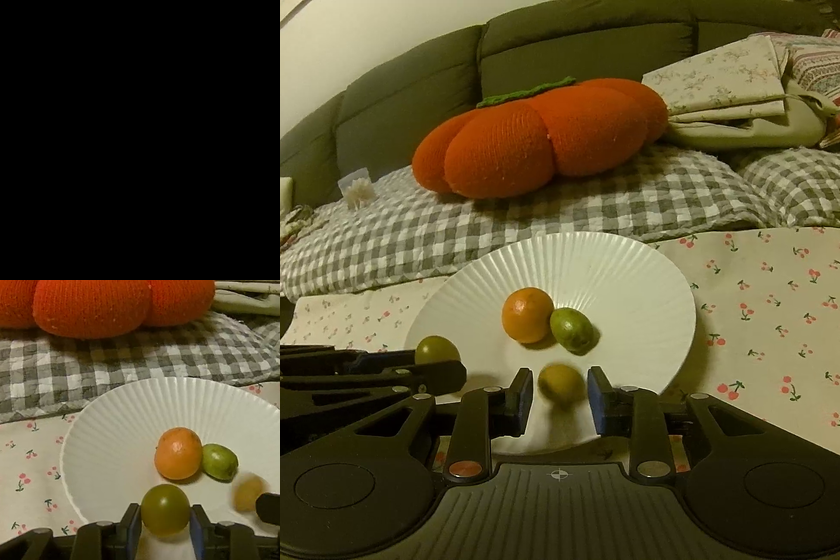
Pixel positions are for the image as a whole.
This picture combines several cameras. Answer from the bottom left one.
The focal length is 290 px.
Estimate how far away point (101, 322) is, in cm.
27.5
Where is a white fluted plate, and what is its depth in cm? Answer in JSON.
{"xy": [131, 422], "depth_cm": 25.7}
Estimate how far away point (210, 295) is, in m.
0.333
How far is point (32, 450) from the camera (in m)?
0.245
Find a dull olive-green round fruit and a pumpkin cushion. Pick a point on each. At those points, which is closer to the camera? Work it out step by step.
Dull olive-green round fruit: at (165, 509), depth ≈ 14.2 cm
Pumpkin cushion: at (92, 284), depth ≈ 25.2 cm
Compare the depths: 14.2 < 25.2
Answer: dull olive-green round fruit
